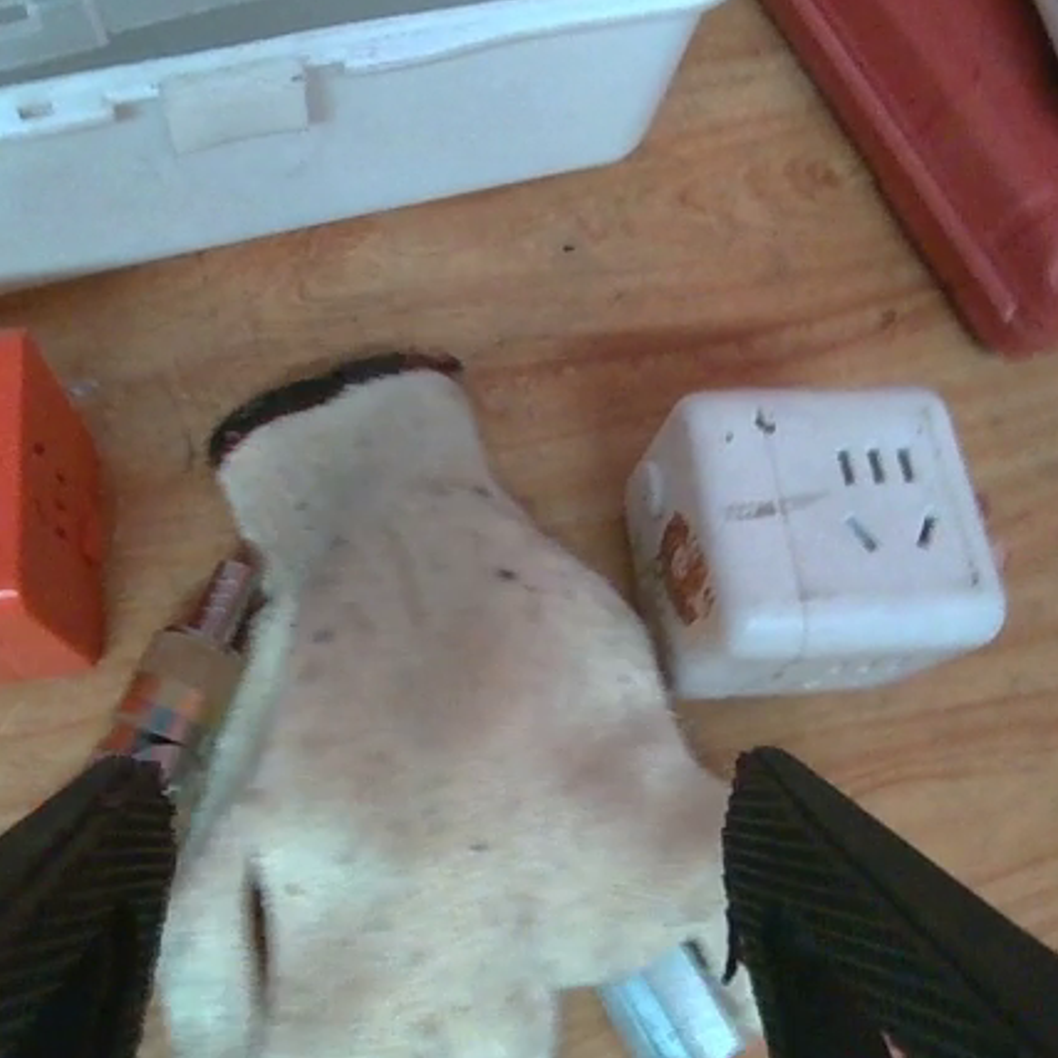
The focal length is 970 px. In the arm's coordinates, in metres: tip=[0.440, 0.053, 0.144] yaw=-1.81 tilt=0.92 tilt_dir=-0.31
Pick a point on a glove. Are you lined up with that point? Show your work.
Glove: at (457, 823)
Spot straight below the gripper: (417, 852)
Error right in the image ≈ 0.007 m
Error up in the image ≈ 0.005 m
Image right, in the arm's axes = (cos(yaw), sin(yaw)) = (cos(-1.81), sin(-1.81)) = (-0.237, -0.972)
Image up, in the arm's axes = (-sin(yaw), cos(yaw)) = (0.972, -0.237)
Move = error right · image right + error up · image up = 0.007 · (-0.237, -0.972) + 0.005 · (0.972, -0.237) = (0.003, -0.008) m
New position = tip + move = (0.440, 0.053) + (0.003, -0.008) = (0.443, 0.045) m
Distance to move = √(0.003² + (-0.008)²) = 0.009 m
Lined up (within 0.02 m)? 0.009 < 0.02, so yes
